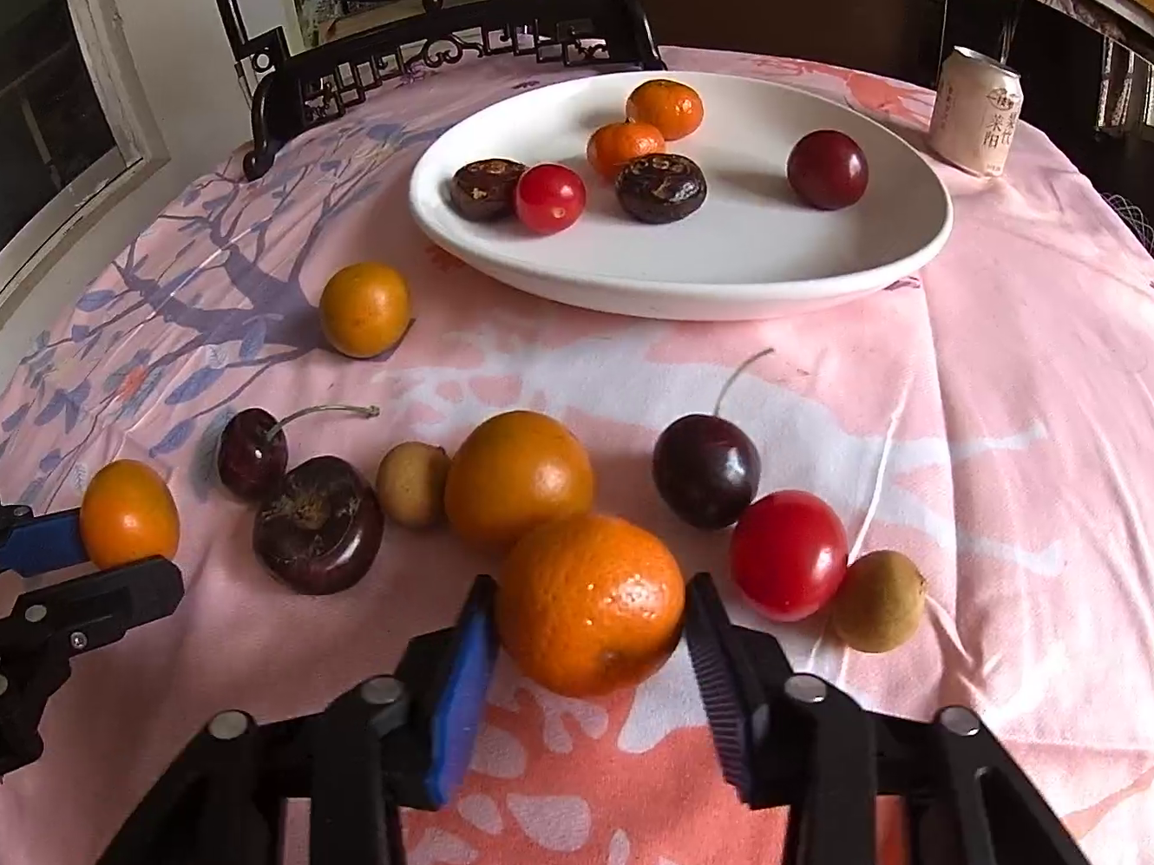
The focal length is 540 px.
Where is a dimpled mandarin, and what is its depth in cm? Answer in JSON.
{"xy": [592, 604], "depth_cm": 9.8}
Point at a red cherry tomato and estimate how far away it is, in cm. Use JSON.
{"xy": [787, 556], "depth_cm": 10.8}
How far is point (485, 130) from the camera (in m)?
0.260
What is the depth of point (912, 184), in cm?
20.2
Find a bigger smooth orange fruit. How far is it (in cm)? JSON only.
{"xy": [518, 478], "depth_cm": 12.1}
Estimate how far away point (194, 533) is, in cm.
15.2
